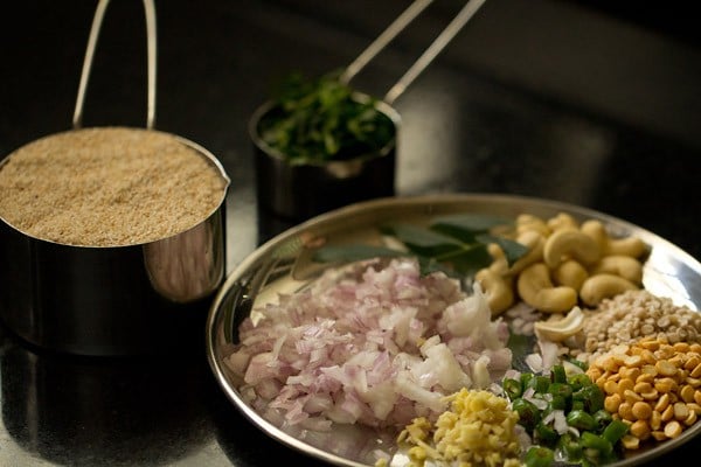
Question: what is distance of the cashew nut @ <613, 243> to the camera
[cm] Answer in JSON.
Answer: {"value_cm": 69.2}

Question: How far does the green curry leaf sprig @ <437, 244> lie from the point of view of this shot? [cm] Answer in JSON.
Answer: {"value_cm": 68.9}

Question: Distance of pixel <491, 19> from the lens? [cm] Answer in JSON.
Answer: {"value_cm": 87.1}

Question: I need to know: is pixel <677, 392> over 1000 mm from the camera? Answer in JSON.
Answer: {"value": false}

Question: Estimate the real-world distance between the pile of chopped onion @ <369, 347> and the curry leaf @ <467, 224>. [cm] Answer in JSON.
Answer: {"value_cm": 9.3}

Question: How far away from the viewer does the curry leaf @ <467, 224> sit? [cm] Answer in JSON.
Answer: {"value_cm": 69.6}

